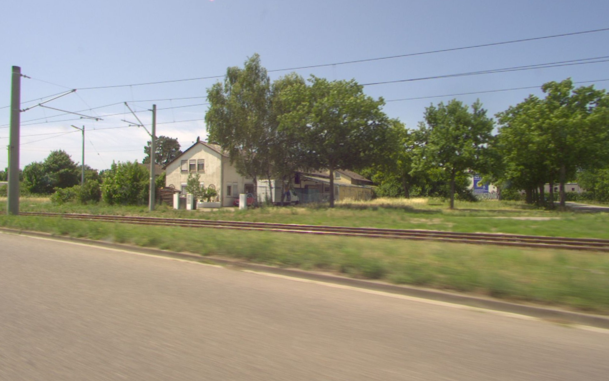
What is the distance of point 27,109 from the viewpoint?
732 inches

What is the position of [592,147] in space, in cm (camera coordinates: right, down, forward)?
(2309, -332, 3060)

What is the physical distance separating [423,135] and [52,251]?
111 feet

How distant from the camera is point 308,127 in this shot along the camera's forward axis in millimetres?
30259

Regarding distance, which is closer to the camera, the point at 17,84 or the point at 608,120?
the point at 17,84

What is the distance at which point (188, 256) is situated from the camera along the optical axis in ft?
25.4

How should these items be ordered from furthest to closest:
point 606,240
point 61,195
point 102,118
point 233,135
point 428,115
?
1. point 61,195
2. point 428,115
3. point 233,135
4. point 102,118
5. point 606,240

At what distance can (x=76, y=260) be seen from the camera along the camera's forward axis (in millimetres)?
7622

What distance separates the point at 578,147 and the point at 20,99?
41587mm

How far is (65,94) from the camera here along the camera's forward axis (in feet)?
66.4

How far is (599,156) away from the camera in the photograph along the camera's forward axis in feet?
116

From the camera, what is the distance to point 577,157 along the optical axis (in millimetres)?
35997

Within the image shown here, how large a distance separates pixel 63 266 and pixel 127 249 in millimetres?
1815

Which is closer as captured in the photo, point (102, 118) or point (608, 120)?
point (102, 118)

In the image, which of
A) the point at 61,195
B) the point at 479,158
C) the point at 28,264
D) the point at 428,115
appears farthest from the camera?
the point at 61,195

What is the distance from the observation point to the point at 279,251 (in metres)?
7.01

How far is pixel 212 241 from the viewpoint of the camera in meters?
8.53

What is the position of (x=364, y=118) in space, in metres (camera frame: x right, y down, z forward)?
(4.47, -5.16, 27.99)

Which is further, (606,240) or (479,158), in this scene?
(479,158)

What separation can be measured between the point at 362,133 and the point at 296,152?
6.83m

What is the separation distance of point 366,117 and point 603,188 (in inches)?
2652

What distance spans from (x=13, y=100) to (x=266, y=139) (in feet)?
55.0

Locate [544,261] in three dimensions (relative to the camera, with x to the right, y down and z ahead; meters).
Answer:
(4.19, 1.19, 6.69)
